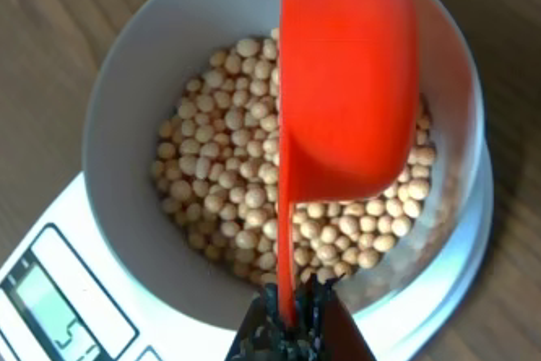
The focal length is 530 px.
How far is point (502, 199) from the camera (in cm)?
20.9
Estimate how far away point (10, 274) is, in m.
0.240
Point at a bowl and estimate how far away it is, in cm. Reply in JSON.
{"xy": [215, 5], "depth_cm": 18.2}
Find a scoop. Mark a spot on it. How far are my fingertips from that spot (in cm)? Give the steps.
Where the fingertips would meet: at (279, 342), depth ≈ 9.5 cm
Scoop: at (348, 30), depth ≈ 11.0 cm
Ahead = object depth − fingertip depth = 11.0 − 9.5 = 1.5 cm
Right of the fingertips ≈ 1.4 cm
Down from the fingertips ≈ -5.9 cm
Distance = √(ahead² + right² + down²) = √(1.5² + 1.4² + (-5.9)²) = 6.2 cm
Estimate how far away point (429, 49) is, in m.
0.160
